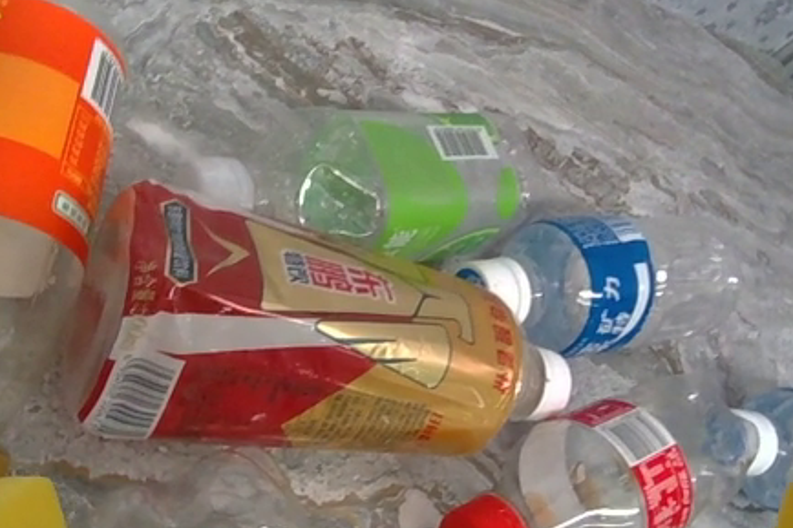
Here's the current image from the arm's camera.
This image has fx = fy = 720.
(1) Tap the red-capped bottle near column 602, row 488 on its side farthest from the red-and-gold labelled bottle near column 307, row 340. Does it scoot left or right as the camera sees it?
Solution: left
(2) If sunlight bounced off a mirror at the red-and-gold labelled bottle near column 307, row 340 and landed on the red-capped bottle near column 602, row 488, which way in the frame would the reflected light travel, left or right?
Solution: right
